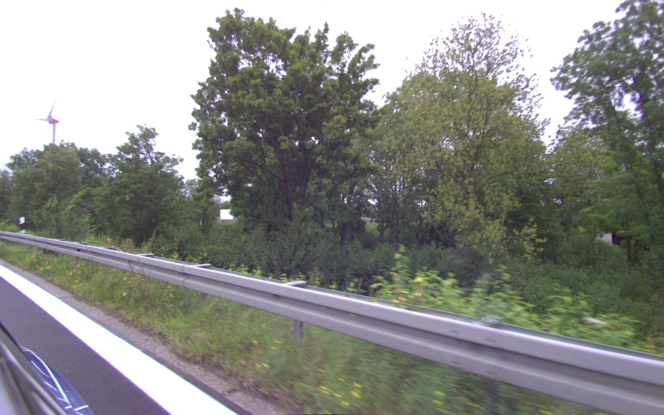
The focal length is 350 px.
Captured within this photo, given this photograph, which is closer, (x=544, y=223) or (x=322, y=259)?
(x=322, y=259)

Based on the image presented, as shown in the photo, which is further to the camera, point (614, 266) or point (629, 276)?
point (614, 266)

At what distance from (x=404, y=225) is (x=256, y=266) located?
61.9 ft

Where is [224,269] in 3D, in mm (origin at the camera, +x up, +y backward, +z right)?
(-6833, -38422, -11386)

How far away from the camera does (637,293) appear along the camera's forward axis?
20840 millimetres

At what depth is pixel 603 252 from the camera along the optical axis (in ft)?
90.8

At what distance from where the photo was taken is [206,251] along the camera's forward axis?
4318 centimetres

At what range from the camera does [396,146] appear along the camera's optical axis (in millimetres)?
20152

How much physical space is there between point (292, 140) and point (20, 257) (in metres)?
9.10

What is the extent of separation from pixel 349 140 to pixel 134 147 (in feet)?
82.6

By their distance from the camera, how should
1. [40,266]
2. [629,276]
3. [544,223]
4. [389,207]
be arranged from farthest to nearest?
1. [389,207]
2. [544,223]
3. [629,276]
4. [40,266]

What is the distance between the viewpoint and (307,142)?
10.5 metres

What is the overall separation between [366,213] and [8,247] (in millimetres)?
56995

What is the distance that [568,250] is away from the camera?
98.9ft

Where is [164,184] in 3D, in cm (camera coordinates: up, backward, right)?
(194, -3131, -1473)

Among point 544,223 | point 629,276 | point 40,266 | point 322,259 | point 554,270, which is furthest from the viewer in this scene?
point 544,223

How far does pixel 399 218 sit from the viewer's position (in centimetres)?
3839

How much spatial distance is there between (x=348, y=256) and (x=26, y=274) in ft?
102

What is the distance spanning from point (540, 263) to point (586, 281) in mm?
3018

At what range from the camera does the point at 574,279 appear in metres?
23.6

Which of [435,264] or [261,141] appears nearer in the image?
[261,141]

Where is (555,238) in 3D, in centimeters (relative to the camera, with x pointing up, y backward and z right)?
(-303, -3352, 2220)

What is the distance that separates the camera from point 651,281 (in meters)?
23.0
